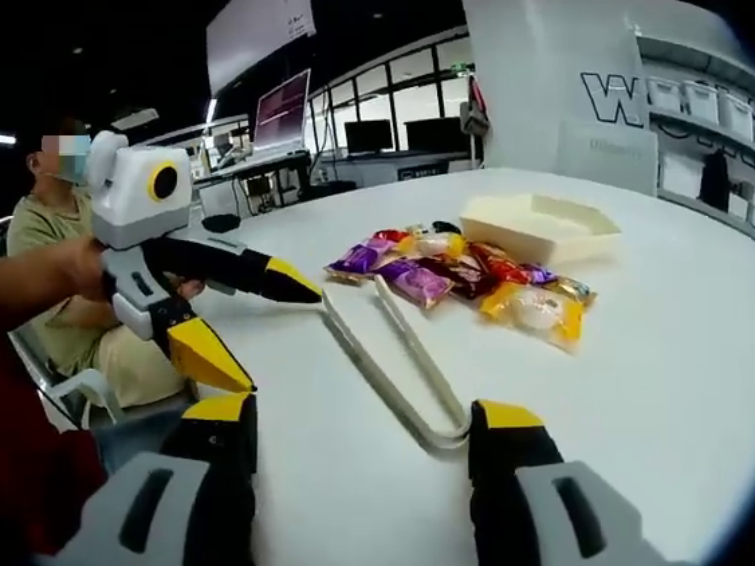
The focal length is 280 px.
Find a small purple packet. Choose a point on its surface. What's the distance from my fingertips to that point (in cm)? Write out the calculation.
Where the fingertips would meet: pixel (382, 388), depth ≈ 12.8 cm
Small purple packet: pixel (421, 286), depth ≈ 20.4 cm
Ahead = object depth − fingertip depth = 20.4 − 12.8 = 7.6 cm
Right of the fingertips ≈ 3.5 cm
Down from the fingertips ≈ -4.5 cm
Straight-line distance = √(ahead² + right² + down²) = √(7.6² + 3.5² + (-4.5)²) = 9.5 cm
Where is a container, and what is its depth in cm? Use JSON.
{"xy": [547, 231], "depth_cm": 30.4}
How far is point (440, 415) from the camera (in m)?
0.12
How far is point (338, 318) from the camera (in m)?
0.20
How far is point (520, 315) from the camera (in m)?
0.16
